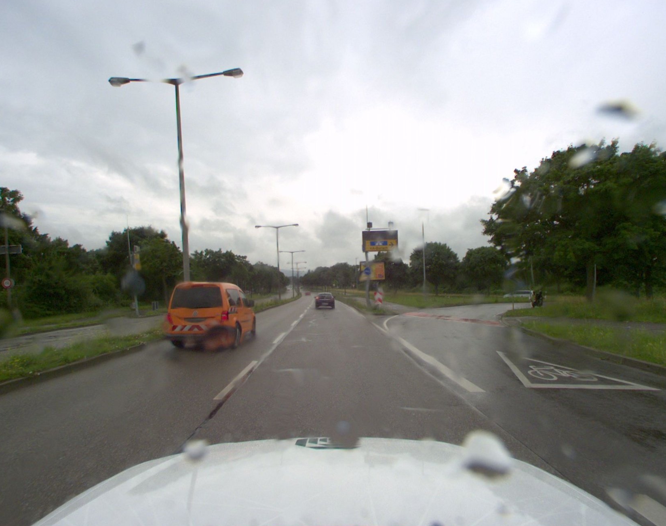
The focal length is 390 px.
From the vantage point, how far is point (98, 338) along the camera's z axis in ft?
32.6

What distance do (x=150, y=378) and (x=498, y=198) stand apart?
29.8 meters

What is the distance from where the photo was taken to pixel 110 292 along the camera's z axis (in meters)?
48.6

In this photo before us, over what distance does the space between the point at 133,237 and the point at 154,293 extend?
8484mm

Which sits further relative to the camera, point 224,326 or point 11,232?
point 11,232

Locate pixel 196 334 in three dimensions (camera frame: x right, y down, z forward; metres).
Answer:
(-3.14, 1.62, 8.79)

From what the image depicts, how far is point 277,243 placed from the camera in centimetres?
5134

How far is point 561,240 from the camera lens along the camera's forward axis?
2711cm

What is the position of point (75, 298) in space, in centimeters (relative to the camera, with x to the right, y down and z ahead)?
(-2694, 367, 4002)

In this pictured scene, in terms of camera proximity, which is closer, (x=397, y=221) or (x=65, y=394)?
(x=65, y=394)

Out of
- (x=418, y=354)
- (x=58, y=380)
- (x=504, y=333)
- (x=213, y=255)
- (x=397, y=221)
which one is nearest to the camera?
(x=58, y=380)

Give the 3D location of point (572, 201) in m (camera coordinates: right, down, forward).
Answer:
(17.57, -4.38, 29.81)

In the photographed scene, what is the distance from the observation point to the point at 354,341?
11797 mm

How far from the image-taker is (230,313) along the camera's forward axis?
9.93m

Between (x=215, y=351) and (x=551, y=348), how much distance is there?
8.73 meters

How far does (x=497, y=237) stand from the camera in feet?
113

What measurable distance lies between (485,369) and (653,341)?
16.8 ft

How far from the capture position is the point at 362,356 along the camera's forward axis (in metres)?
8.99

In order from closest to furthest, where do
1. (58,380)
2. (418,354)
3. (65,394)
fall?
(65,394) → (58,380) → (418,354)

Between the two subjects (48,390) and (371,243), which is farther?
(371,243)

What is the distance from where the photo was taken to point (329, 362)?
8133 mm

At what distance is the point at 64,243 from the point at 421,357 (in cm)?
8093

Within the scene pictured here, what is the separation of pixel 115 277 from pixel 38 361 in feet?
177
